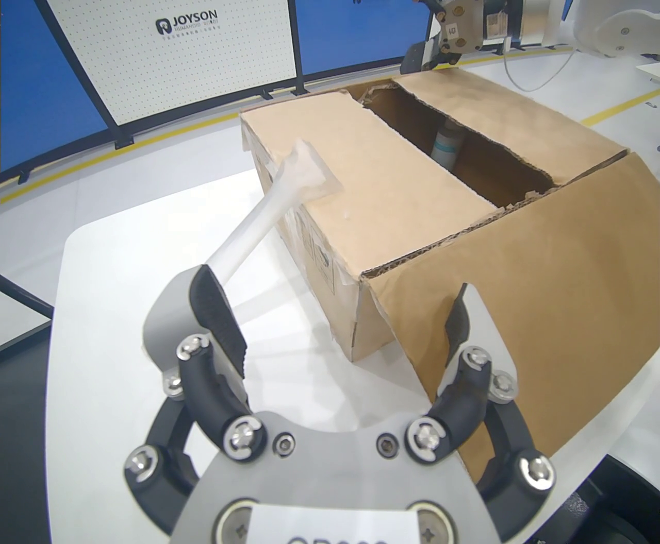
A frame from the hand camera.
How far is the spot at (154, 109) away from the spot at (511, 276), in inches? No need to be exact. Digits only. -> 97
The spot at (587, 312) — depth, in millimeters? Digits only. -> 130
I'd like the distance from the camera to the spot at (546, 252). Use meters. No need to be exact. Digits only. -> 0.14
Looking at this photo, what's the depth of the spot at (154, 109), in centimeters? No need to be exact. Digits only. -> 172
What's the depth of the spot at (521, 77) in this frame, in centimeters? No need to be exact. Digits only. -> 234
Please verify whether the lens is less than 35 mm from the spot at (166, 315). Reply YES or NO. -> NO.
